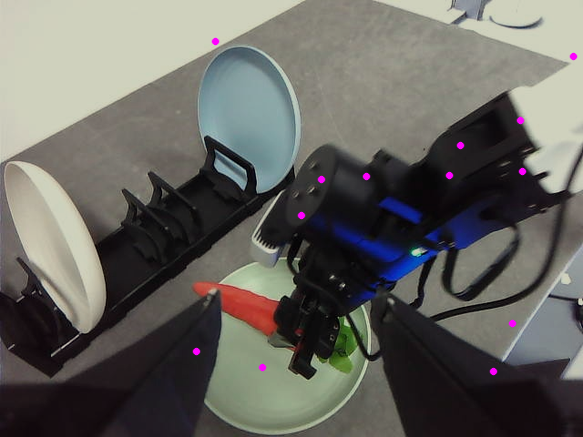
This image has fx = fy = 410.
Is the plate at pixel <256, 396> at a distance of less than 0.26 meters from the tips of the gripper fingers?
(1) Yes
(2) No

2

